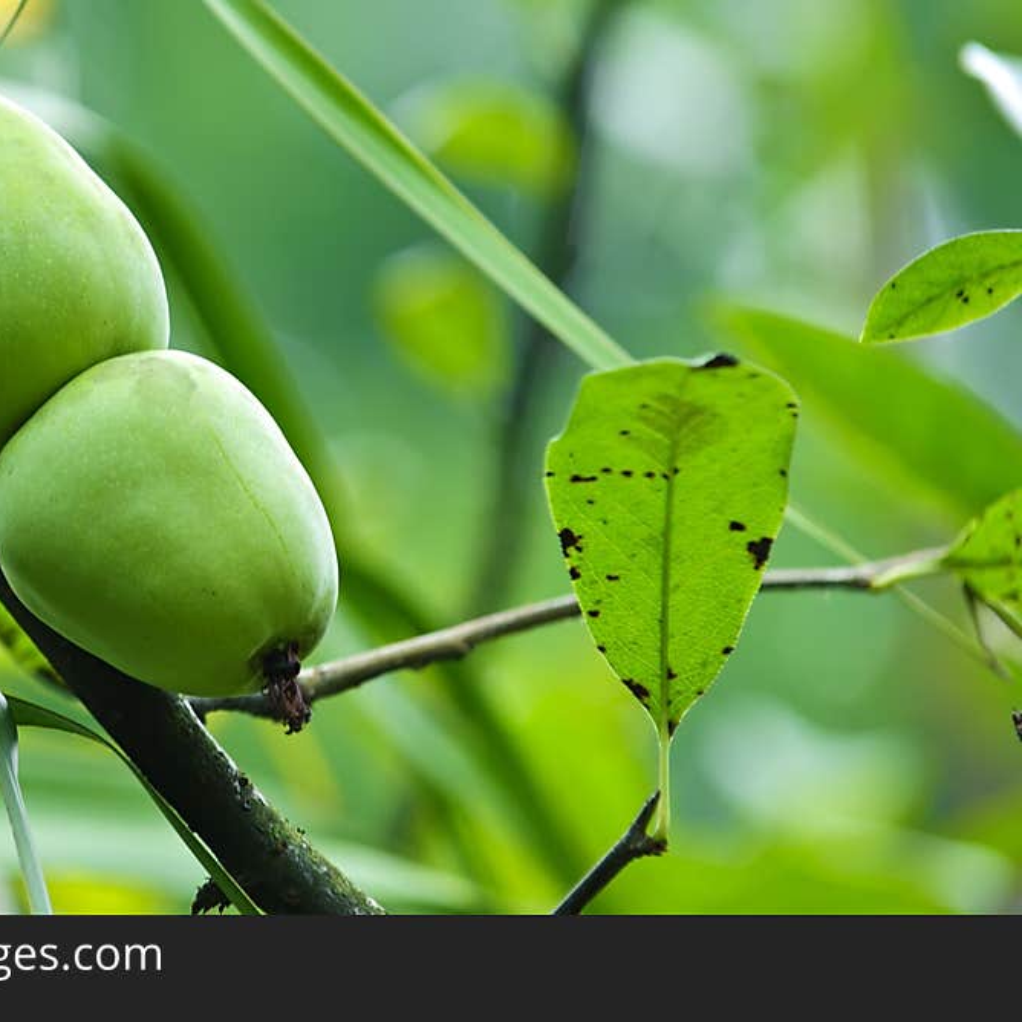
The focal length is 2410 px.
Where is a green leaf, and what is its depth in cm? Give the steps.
Pixel: (669, 516)
Edges: (660, 833), (687, 364)
Size in the image = √((687 - 660)² + (833 - 364)²) = 470 px
Physical size ≈ 6.0 cm
Depth = focal length × physical size / size in the image = 2410 × 6.0 / 470 = 30.8 cm
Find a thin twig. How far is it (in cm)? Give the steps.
Pixel: (520, 623)
Edges: (190, 703), (937, 550)
Size in the image = √((937 - 190)² + (703 - 550)²) = 763 px
Physical size ≈ 11.9 cm
Depth = focal length × physical size / size in the image = 2410 × 11.9 / 763 = 37.6 cm
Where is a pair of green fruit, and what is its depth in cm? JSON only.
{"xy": [71, 395], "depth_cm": 30.7}
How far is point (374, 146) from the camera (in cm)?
35.1
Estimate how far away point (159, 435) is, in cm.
30.0
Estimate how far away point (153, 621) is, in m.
0.295
